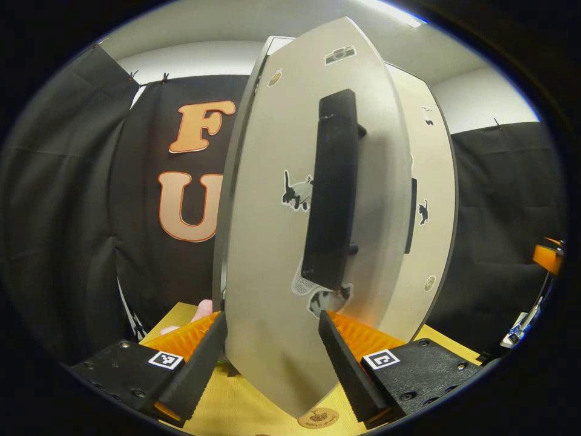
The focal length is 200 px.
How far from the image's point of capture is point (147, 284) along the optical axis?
2.188 feet

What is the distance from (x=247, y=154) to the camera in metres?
0.292

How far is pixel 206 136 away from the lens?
2.313 ft

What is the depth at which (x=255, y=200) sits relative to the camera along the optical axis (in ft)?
0.858

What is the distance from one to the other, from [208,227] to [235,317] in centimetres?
52.4

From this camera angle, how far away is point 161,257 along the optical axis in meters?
0.687

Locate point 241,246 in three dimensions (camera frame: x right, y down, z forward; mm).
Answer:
(-73, 47, 277)

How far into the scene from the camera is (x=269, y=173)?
0.247 m

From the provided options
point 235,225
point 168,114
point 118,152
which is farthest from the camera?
point 168,114

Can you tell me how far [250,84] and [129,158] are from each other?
27.63 inches

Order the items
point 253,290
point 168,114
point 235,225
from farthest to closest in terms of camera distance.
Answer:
point 168,114
point 235,225
point 253,290

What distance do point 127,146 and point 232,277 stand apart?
86.2 cm

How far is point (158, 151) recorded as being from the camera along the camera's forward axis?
0.660 m

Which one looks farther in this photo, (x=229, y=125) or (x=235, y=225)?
(x=229, y=125)

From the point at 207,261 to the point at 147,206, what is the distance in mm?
382

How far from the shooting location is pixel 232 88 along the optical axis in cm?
72.8

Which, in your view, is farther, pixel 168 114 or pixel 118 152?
pixel 168 114

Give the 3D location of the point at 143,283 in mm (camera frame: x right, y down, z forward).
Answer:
(-671, 347, 656)

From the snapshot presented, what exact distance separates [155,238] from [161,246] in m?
0.050

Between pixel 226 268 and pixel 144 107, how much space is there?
1025mm

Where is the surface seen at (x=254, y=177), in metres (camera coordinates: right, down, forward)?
(-0.051, -0.067, 0.270)

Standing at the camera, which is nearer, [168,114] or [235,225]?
[235,225]

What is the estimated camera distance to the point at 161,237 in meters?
0.684
